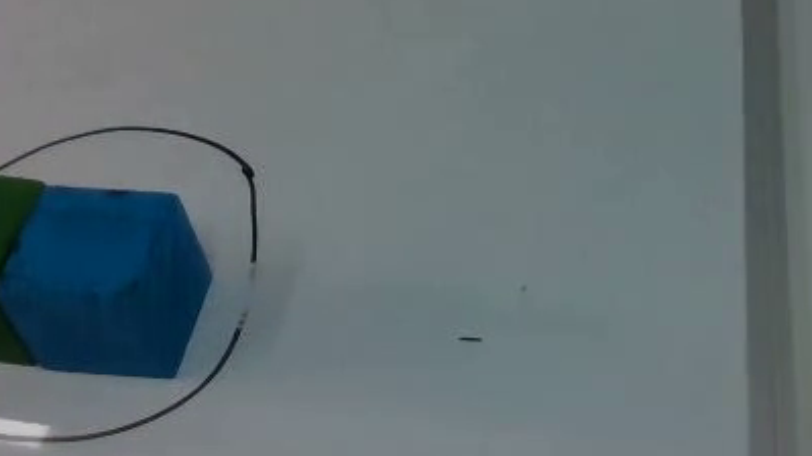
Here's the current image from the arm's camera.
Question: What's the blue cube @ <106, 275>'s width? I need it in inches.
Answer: Just about 2.9 in.

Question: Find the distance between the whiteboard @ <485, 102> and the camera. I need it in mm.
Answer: Roughly 545 mm.

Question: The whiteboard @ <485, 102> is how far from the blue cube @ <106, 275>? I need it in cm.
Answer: roughly 18.7 cm

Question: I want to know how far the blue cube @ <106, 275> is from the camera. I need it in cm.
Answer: The depth is 42.1 cm.

